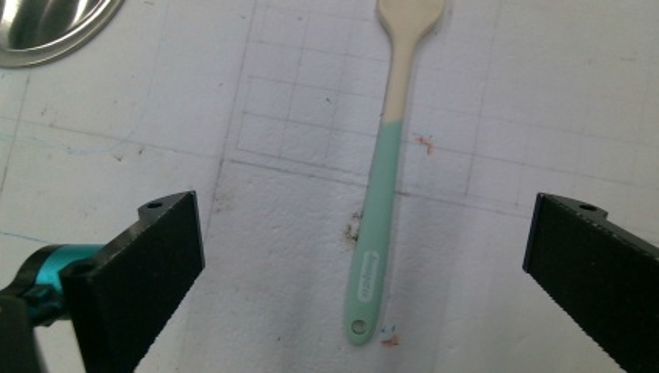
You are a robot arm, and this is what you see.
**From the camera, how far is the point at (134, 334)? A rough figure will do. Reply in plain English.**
66 mm or so.

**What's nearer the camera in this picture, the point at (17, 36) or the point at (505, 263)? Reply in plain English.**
The point at (505, 263) is closer.

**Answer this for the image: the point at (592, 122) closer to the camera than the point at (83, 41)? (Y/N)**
Y

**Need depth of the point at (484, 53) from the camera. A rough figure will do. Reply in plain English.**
Its depth is about 167 mm.

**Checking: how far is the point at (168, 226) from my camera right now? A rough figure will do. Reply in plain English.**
About 81 mm from the camera.

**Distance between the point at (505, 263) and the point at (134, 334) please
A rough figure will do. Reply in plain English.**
155 mm

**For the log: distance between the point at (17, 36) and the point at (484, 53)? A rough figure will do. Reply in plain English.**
Around 254 mm.

